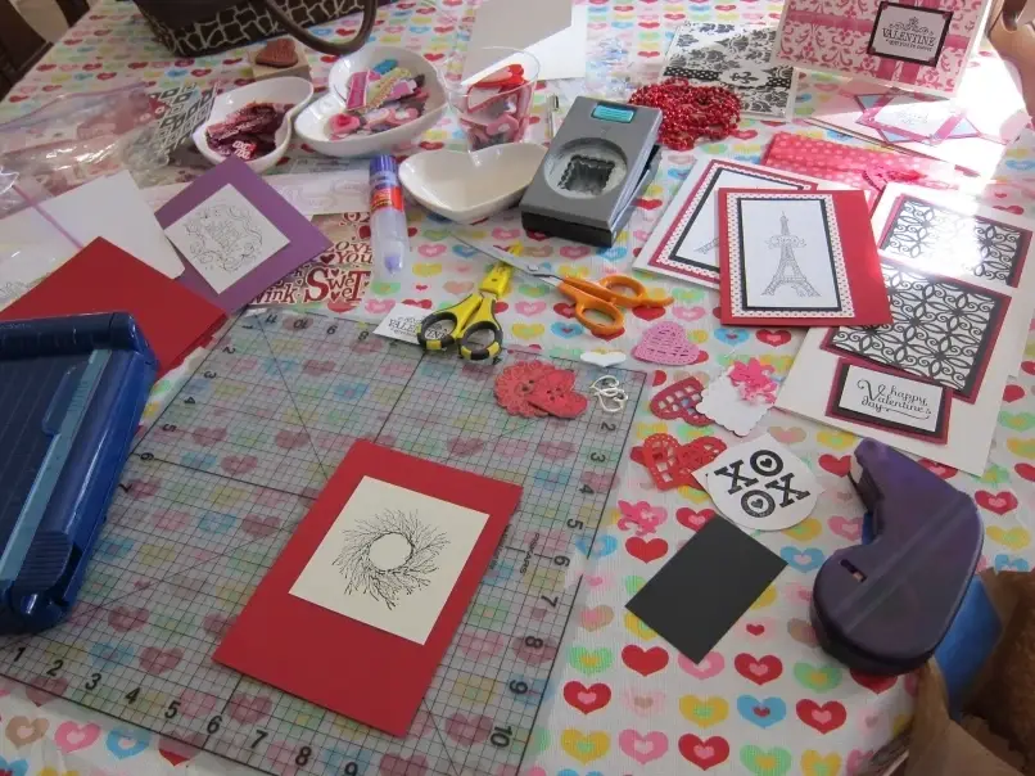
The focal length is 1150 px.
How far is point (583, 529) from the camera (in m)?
0.601
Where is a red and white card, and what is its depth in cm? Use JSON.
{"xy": [373, 586], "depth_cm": 58.6}
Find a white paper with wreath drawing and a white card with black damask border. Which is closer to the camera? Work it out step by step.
White paper with wreath drawing: pixel (392, 559), depth ≈ 59.6 cm
White card with black damask border: pixel (700, 217), depth ≈ 74.9 cm
Comparison: 59.6 < 74.9
Closer to the camera: white paper with wreath drawing
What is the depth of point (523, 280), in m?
0.726
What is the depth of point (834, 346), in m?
0.665
